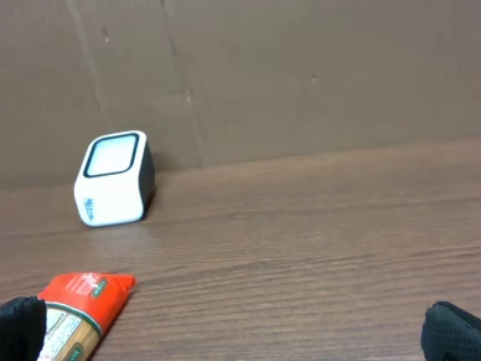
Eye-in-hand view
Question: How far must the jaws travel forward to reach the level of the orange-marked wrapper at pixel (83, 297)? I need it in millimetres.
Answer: 206

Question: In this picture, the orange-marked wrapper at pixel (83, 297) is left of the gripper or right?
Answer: left

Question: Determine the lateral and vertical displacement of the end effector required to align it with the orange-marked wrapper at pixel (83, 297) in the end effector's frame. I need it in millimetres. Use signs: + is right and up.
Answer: -135, -177

